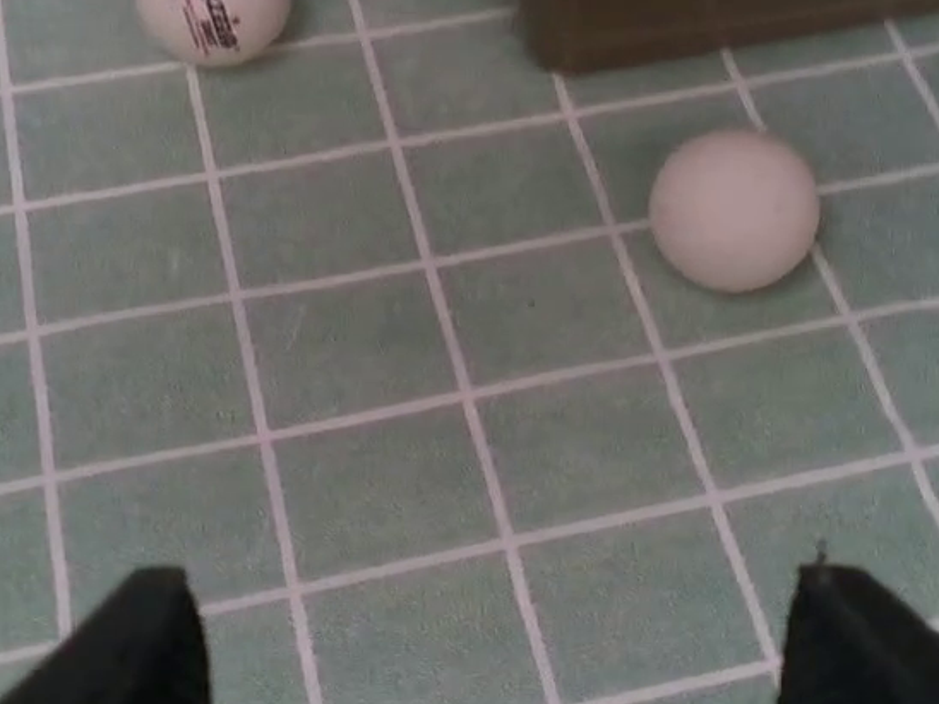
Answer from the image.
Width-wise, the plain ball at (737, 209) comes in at 4 centimetres.
